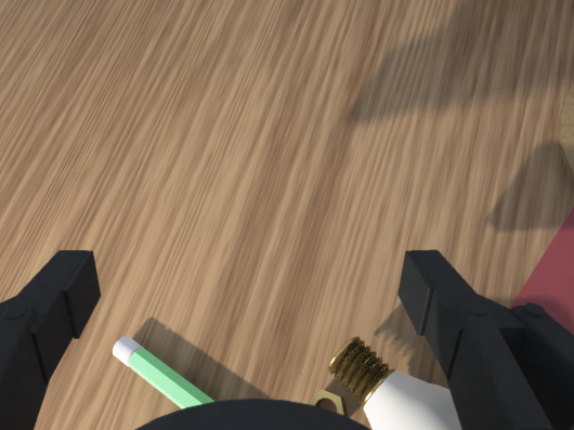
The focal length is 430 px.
For this photo, is the bulb @ (396, 399) or the nut @ (333, 396) closer to the camera?
bulb

For this photo, is the pencil @ (158, 374) or the spot at pixel (266, 119) closer to the camera?
pencil @ (158, 374)

For this photo, is the spot at pixel (234, 72) or the spot at pixel (30, 18) closer to the camera?
spot at pixel (234, 72)

For this photo, is the spot at pixel (210, 16) or the spot at pixel (395, 318) closer to the camera?
spot at pixel (395, 318)

Find the distance between the spot at pixel (91, 130) and the camera. Measure in m. Leave out the unit.
0.272

Is the spot at pixel (214, 114) more distant from the camera than 0.1 m?
Yes.

